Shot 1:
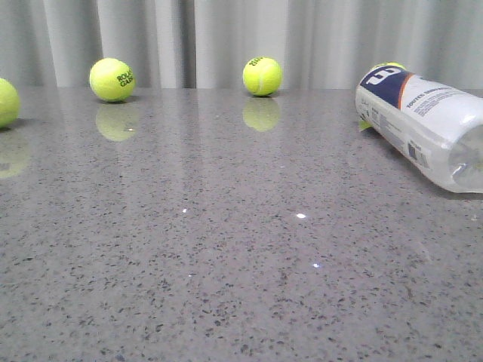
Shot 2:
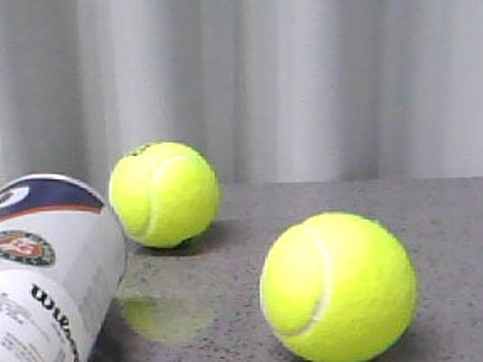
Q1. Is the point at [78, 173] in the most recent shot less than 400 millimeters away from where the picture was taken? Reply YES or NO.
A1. NO

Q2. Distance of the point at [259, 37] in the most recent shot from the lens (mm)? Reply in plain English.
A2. The distance from the camera to the point at [259, 37] in the most recent shot is 660 millimeters.

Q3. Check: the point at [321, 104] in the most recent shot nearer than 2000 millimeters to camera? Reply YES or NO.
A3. YES

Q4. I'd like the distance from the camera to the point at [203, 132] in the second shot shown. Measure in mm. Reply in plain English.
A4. The camera sees the point at [203, 132] in the second shot shown at a depth of 682 millimeters.

